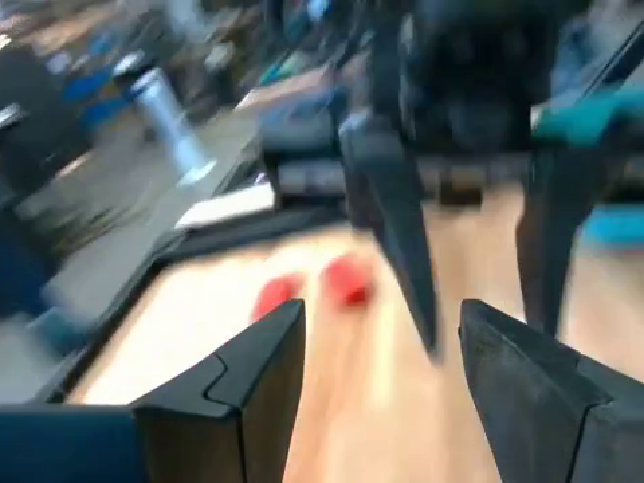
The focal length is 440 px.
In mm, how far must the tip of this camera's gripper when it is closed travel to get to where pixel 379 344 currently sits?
241

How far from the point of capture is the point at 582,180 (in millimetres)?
158

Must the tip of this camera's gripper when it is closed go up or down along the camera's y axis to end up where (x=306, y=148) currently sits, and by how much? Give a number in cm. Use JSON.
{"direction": "up", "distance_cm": 5.9}

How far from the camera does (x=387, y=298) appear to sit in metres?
0.383

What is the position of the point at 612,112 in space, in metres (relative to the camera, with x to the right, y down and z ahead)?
(0.265, -0.118, 0.379)

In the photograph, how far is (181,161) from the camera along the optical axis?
149.06 inches

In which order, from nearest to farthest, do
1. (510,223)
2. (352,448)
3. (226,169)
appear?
(352,448), (510,223), (226,169)

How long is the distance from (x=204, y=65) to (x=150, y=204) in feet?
6.928

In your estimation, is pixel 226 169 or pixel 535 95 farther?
pixel 226 169

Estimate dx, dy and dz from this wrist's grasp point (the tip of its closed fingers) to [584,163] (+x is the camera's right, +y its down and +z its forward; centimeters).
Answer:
(8.3, -5.0, 5.0)

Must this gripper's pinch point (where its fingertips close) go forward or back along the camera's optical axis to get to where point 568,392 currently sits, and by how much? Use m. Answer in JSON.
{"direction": "back", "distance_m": 0.047}

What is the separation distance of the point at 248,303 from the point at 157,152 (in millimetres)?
4756

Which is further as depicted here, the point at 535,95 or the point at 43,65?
the point at 43,65

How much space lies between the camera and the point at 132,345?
18.35 inches

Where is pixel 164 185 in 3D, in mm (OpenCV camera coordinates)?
(-1404, -497, 3981)

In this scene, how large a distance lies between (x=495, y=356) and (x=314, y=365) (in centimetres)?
27.8

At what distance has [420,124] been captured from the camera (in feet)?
0.594

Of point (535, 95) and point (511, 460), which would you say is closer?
point (511, 460)

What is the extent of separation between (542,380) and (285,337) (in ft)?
0.148

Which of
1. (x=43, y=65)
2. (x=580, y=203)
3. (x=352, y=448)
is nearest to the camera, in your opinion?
(x=580, y=203)

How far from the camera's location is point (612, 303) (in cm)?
28.9

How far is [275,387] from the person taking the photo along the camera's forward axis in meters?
0.075

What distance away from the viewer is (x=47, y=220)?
3.935m

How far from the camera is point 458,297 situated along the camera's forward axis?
35.0 centimetres

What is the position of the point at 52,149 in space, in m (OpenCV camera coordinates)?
(-2.458, -0.841, 4.115)

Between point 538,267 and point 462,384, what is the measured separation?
6.12 inches

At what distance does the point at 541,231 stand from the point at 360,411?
0.628 feet
